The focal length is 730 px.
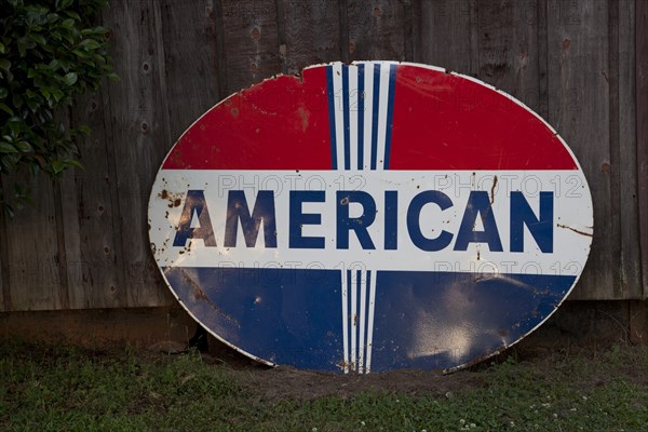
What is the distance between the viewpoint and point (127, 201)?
3.68 meters

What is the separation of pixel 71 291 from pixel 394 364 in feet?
5.53

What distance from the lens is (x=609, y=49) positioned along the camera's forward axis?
3379 mm

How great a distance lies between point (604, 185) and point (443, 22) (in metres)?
1.08

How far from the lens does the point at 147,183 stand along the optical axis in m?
3.67

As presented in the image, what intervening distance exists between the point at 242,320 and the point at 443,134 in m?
1.31

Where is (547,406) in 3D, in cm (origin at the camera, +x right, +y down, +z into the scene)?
(92, 78, 300)

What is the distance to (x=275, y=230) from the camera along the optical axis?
3.53 metres

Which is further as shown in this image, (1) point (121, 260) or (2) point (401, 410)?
(1) point (121, 260)

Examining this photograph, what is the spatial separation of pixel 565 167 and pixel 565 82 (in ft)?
1.34

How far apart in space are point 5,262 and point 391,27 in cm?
228

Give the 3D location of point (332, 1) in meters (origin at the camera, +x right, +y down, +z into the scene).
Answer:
(0.04, -1.02, 3.47)

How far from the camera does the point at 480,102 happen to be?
3377 millimetres

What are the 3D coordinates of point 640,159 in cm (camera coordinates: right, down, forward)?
(148, -26, 341)

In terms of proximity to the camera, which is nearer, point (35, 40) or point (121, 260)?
point (35, 40)

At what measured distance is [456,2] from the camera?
11.2 ft

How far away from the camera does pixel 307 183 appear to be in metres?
3.51

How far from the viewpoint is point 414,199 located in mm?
3441

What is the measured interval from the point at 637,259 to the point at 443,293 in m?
0.94

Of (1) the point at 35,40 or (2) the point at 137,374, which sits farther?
(2) the point at 137,374

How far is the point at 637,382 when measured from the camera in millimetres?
3217
